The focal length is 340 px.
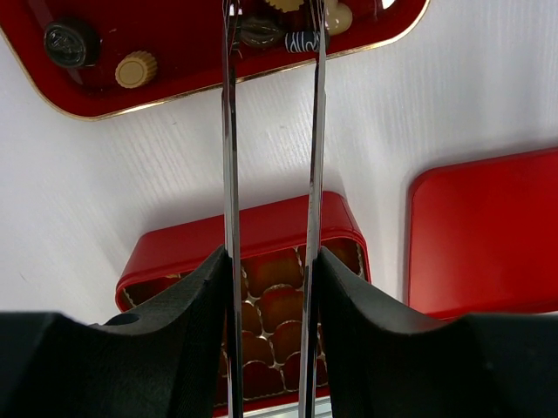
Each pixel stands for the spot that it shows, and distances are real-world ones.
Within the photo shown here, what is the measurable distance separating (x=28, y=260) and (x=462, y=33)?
0.376 metres

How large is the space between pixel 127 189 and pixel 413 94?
221mm

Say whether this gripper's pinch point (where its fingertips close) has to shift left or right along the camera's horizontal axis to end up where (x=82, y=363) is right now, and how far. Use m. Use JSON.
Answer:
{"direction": "left", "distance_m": 0.018}

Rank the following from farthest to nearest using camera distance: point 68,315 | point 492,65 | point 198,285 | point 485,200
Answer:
1. point 68,315
2. point 485,200
3. point 492,65
4. point 198,285

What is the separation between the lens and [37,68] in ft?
0.657

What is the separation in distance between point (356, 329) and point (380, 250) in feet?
0.825

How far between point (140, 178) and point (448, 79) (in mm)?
232

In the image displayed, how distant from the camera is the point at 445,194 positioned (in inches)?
10.94

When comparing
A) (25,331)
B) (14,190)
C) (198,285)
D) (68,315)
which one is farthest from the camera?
(68,315)

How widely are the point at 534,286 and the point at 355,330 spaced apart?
36.8cm

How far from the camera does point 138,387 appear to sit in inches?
2.05

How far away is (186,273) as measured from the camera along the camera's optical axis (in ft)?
0.790

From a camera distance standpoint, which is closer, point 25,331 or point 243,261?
point 25,331

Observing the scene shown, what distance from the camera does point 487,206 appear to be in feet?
0.942

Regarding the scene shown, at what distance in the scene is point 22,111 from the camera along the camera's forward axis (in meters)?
0.226

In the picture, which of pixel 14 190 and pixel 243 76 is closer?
pixel 243 76

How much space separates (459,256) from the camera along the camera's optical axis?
31.5 centimetres

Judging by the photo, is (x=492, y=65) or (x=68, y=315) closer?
(x=492, y=65)

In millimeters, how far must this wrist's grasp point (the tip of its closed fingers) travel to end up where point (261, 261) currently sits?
105

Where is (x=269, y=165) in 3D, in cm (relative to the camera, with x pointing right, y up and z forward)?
(-0.8, 3.5, 25.9)

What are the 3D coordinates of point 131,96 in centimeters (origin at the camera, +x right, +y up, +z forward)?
(-9.4, 7.3, 21.5)

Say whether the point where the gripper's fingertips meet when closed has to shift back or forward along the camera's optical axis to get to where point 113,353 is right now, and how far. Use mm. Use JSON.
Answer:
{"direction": "back", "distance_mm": 106}

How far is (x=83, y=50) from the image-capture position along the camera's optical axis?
0.642ft

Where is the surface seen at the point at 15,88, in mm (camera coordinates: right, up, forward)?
(-171, 79, 219)

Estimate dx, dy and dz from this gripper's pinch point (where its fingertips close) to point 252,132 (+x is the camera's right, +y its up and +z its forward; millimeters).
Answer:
(-16, 74, 95)

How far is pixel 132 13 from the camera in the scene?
0.660 feet

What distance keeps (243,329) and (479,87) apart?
25.8cm
